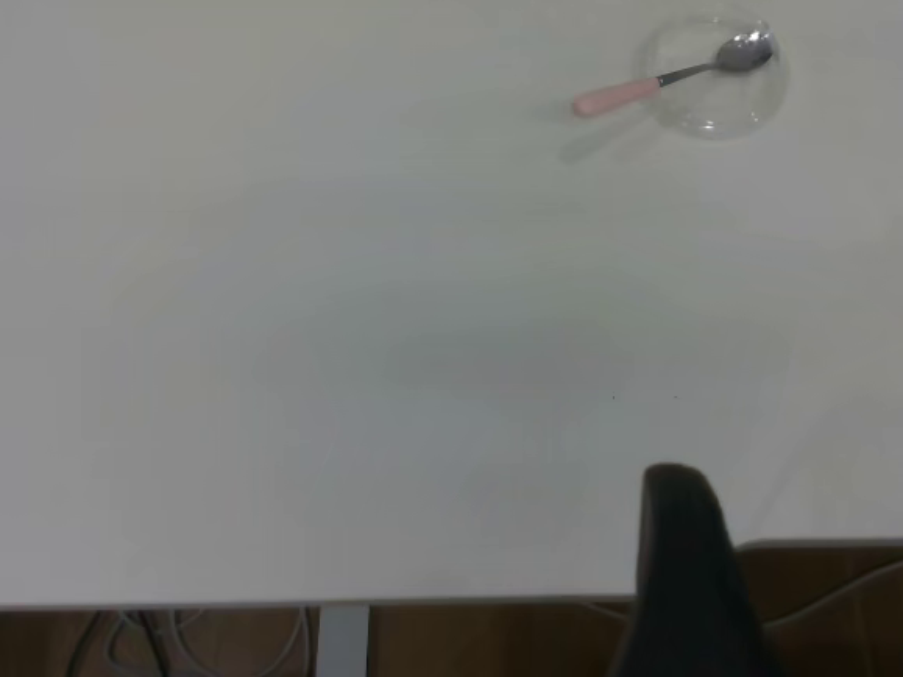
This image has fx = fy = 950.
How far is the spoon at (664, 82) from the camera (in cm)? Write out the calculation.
Actual size ≈ 12.8 cm
Opposite edges: (580, 115), (774, 41)
Apparent size = √((774 − 580)² + (115 − 41)²) = 208 px
Distance = focal length × actual size ÷ apparent size = 950 × 12.8 ÷ 208 = 58.5 cm
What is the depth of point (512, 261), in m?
0.518
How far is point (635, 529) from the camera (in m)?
0.459
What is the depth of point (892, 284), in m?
0.512
